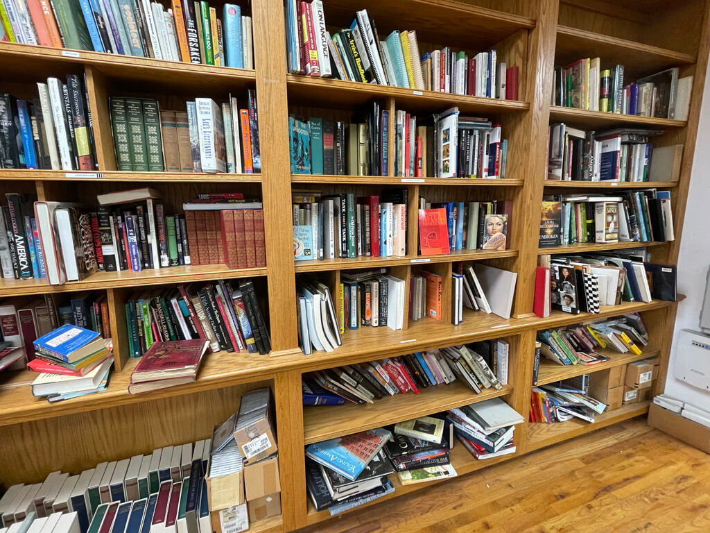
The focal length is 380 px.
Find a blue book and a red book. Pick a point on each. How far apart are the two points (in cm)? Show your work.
Blue book: pixel (343, 452), depth ≈ 128.6 cm
Red book: pixel (170, 360), depth ≈ 104.5 cm
Difference in the image plane ≈ 59.8 cm
Depth difference = 128.6 − 104.5 = 24.1 cm
Straight-line distance = √(difference in the image plane² + depth difference²) = √(59.8² + 24.1²) = 64.5 cm
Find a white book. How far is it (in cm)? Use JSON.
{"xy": [59, 122], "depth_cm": 95.8}
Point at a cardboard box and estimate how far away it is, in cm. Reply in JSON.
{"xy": [255, 427], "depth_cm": 116.0}
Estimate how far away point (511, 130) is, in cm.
140.9
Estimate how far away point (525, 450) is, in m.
1.561
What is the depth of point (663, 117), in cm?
163.4
